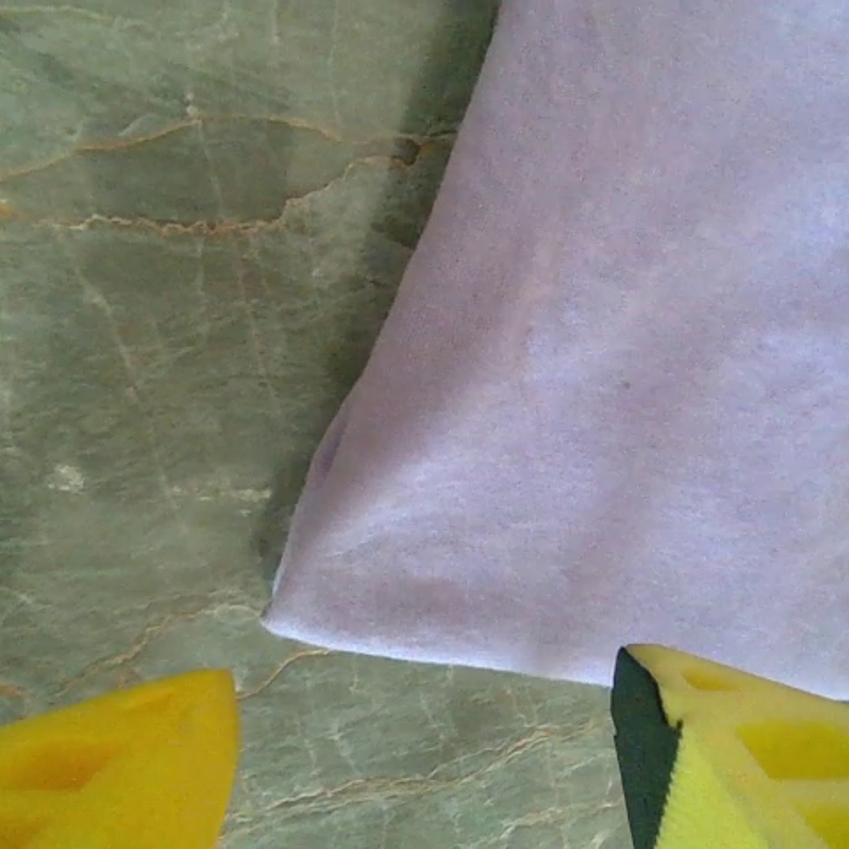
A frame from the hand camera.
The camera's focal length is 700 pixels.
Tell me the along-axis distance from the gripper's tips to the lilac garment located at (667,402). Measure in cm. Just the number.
7.1
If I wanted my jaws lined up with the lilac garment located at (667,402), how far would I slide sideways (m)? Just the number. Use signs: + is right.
+0.053
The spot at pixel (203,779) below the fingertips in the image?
yes
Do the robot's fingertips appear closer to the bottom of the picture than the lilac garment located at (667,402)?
yes
